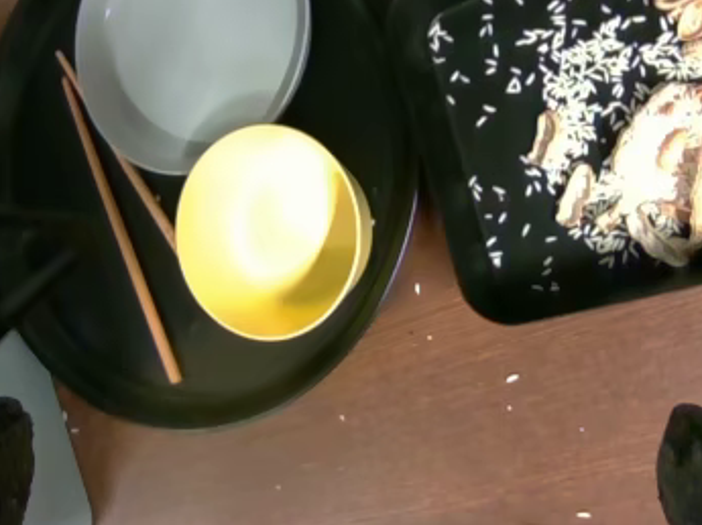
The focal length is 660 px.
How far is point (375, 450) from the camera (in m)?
0.389
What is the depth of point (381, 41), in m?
0.391
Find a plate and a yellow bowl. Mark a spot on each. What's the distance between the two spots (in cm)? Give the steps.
Plate: pixel (192, 19), depth ≈ 44.9 cm
Yellow bowl: pixel (273, 212), depth ≈ 41.3 cm
Offset in the image plane ≈ 14.3 cm
Depth offset = 44.9 − 41.3 = 3.6 cm
Straight-line distance = √(offset in the image plane² + depth offset²) = √(14.3² + 3.6²) = 14.7 cm
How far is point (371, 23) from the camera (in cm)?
39.4
